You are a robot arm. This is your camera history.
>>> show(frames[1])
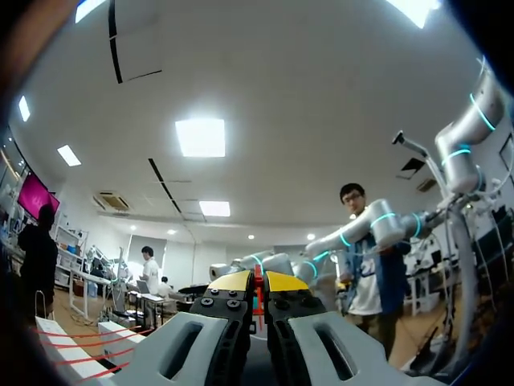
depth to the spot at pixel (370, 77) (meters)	1.1
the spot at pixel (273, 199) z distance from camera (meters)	3.1
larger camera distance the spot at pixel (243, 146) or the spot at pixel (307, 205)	spot at pixel (307, 205)
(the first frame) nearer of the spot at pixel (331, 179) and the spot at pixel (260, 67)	spot at pixel (260, 67)
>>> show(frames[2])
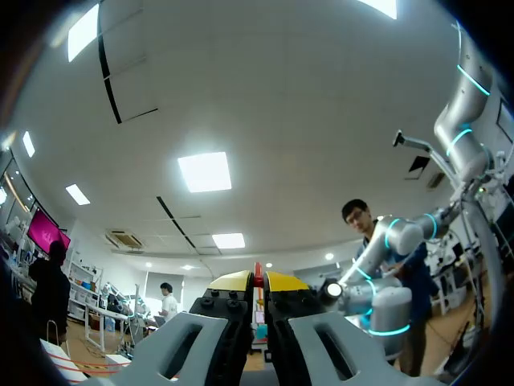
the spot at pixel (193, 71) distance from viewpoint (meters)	1.1
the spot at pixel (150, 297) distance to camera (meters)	4.3
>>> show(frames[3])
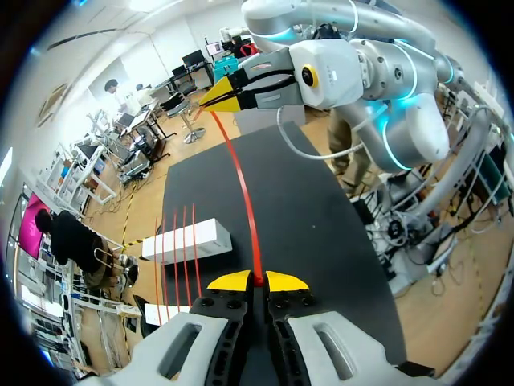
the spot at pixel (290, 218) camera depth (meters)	0.5
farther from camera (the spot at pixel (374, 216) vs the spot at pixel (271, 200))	spot at pixel (374, 216)
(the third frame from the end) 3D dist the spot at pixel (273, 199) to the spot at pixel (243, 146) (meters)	1.3
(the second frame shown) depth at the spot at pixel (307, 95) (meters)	1.4
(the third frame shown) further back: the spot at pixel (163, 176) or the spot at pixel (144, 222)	spot at pixel (163, 176)
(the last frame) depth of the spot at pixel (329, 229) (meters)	0.5
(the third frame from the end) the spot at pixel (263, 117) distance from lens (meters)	1.7
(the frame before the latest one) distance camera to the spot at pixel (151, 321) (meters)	3.0
